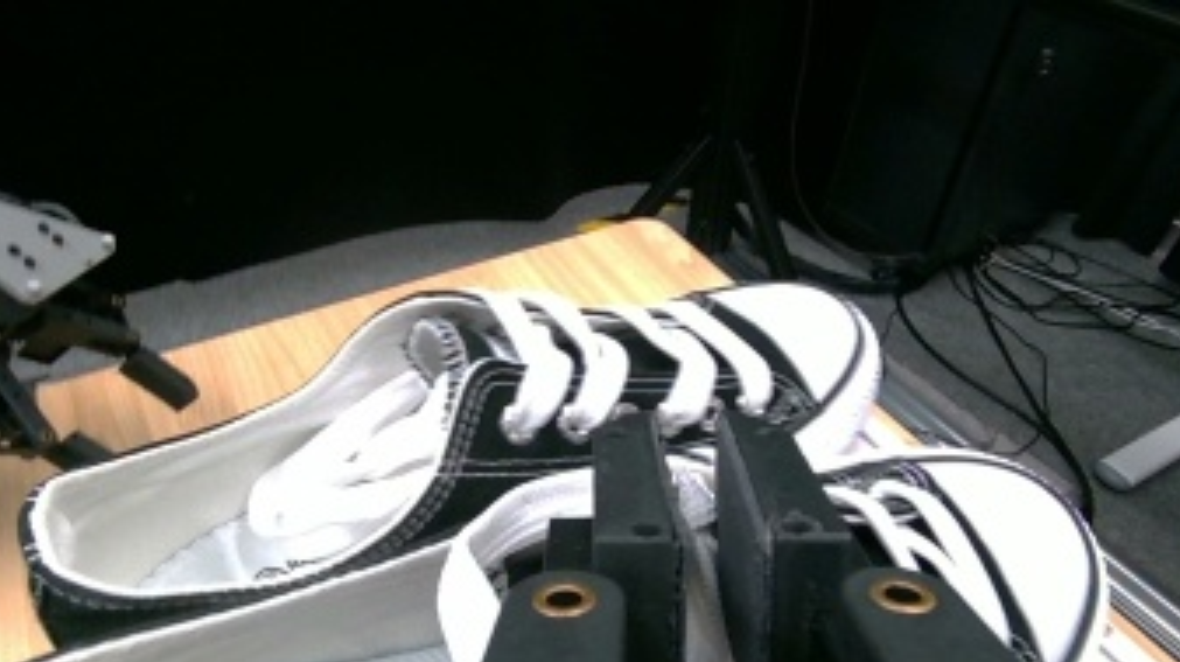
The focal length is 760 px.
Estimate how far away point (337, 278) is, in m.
1.686
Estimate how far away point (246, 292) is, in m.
1.627
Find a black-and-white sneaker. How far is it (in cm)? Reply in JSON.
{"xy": [456, 404], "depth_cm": 17.0}
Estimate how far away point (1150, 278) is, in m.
1.901
